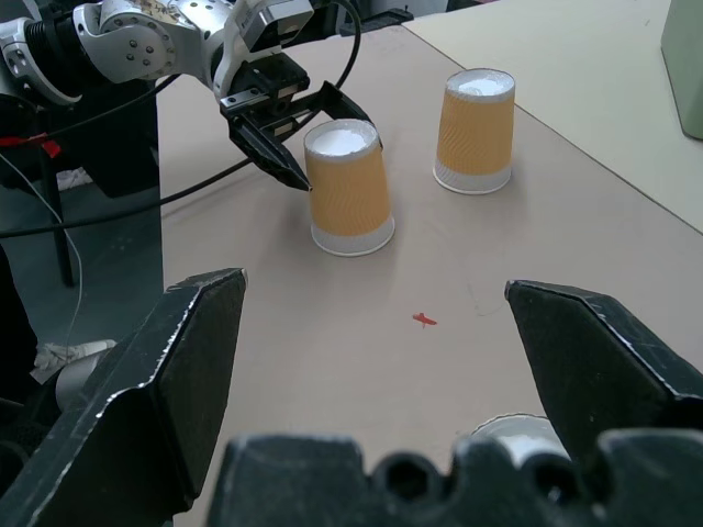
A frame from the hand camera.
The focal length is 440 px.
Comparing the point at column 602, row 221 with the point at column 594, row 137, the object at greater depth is the point at column 594, row 137.
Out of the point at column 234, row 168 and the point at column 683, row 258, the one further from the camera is the point at column 234, row 168.
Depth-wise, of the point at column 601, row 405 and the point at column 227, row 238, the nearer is the point at column 601, row 405.
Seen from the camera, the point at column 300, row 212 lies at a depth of 384 mm.
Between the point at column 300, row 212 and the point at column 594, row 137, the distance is 297 mm.
